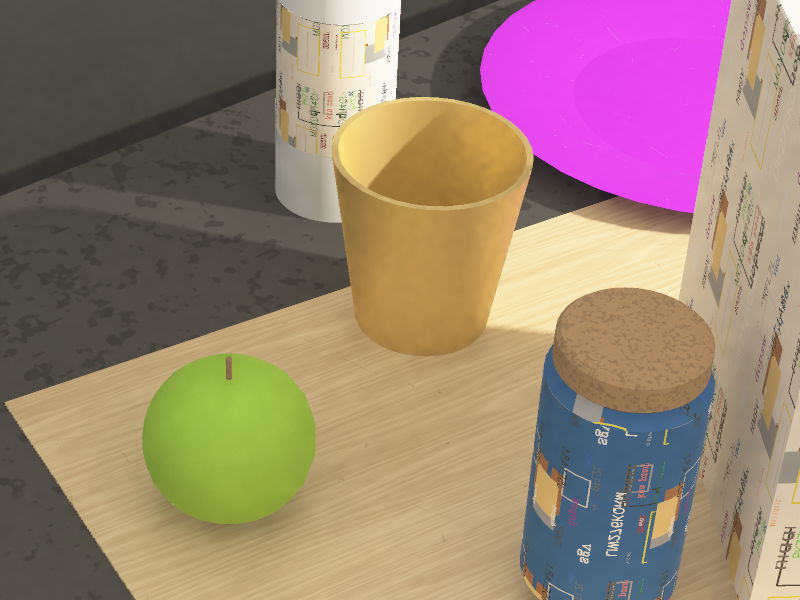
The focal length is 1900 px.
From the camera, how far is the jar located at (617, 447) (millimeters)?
692 mm.

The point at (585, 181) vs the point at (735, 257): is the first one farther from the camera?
Yes.

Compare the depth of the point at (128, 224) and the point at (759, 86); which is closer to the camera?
The point at (759, 86).

